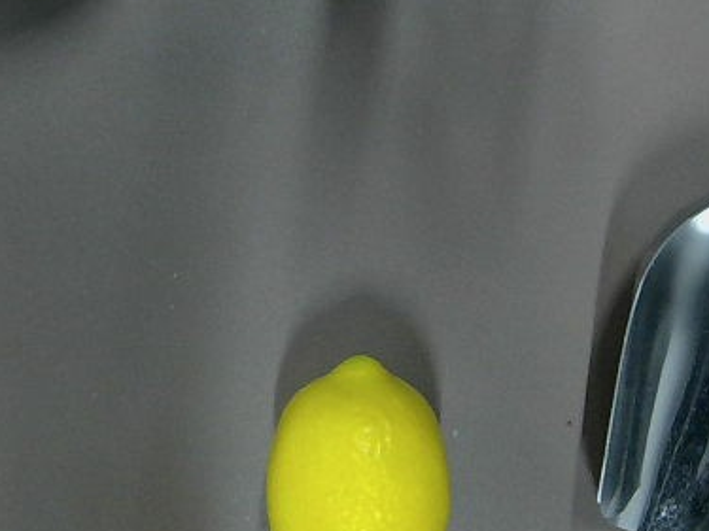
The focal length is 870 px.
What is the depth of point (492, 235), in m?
0.348
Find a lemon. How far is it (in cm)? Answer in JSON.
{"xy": [358, 467], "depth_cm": 28.2}
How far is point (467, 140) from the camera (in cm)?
34.8
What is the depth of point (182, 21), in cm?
34.1
